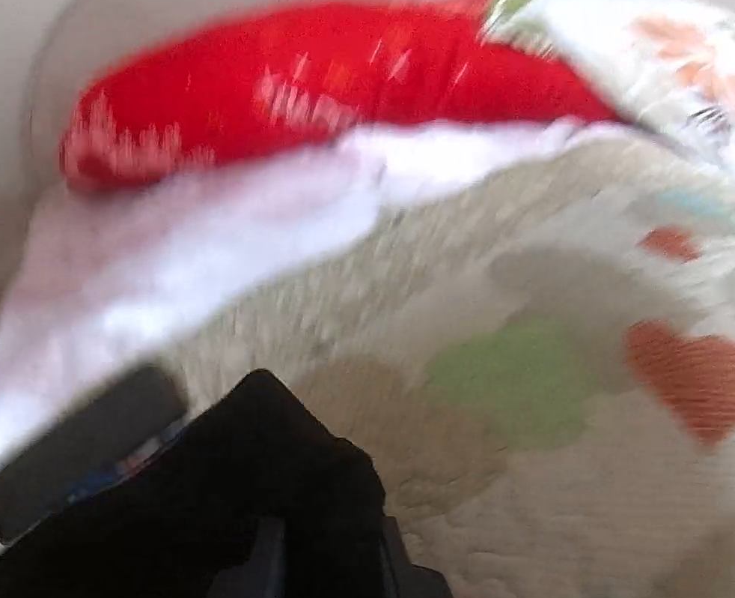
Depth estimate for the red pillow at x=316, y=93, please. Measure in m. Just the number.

0.593

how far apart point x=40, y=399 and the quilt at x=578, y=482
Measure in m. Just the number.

0.391

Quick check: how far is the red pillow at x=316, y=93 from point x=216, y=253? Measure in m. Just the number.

0.294

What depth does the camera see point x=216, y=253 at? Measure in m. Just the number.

0.446

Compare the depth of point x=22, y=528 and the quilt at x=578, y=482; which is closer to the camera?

quilt at x=578, y=482

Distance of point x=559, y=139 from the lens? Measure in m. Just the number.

0.503

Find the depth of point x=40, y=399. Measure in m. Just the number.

0.310

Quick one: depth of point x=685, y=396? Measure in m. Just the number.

0.195

